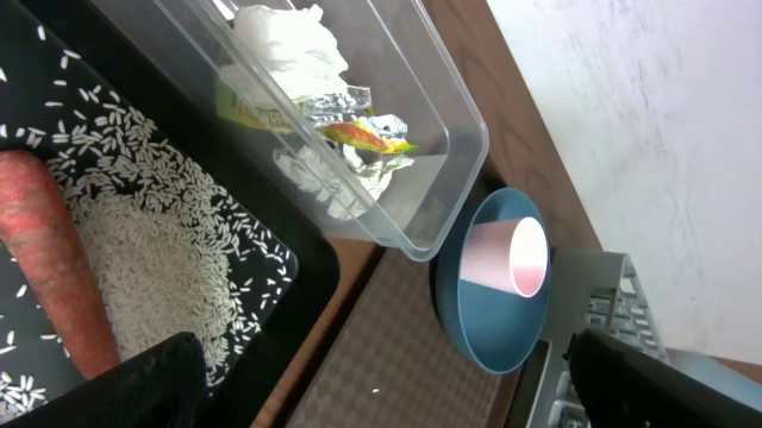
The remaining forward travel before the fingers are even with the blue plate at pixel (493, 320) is 0.30 metres.
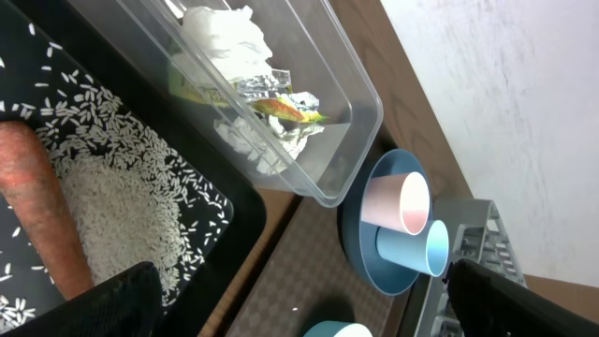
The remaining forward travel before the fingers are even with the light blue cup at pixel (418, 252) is 0.24 metres.
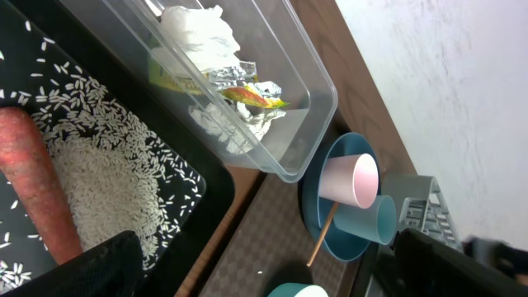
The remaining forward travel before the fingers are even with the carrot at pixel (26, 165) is 0.08 metres.
